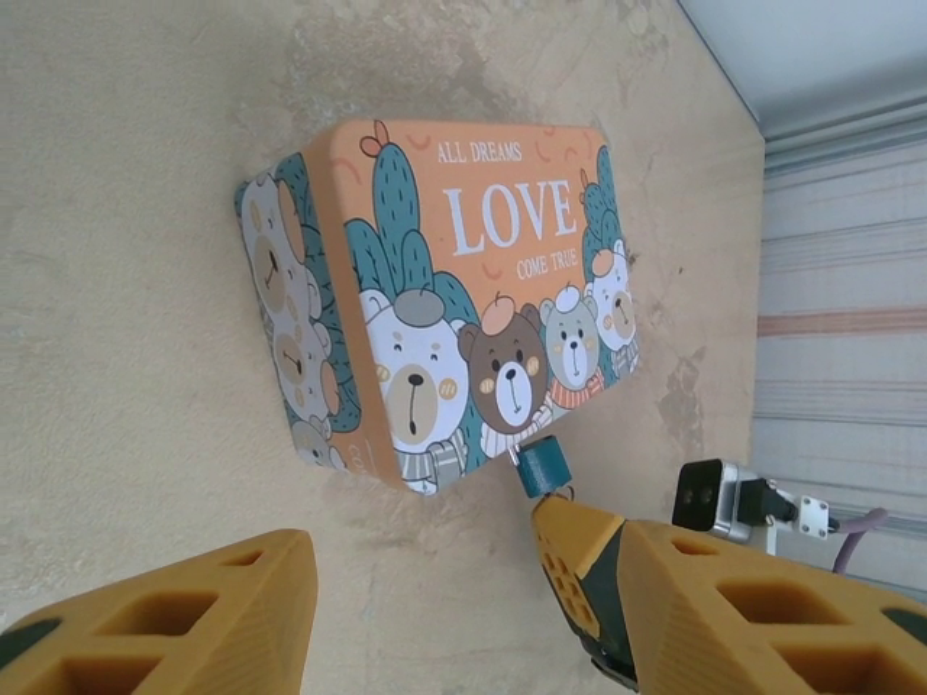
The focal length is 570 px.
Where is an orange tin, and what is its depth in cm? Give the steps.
Location: (442, 278)
Opposite edges: (408, 122), (490, 458)
Size in pixels = √((490 − 408)² + (458 − 122)²) = 346 px
Actual size ≈ 12.7 cm
Distance = focal length × actual size / size in pixels = 570 × 12.7 / 346 = 20.9 cm
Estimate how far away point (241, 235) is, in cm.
22.7
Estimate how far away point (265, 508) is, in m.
0.23
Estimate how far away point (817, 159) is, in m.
0.74
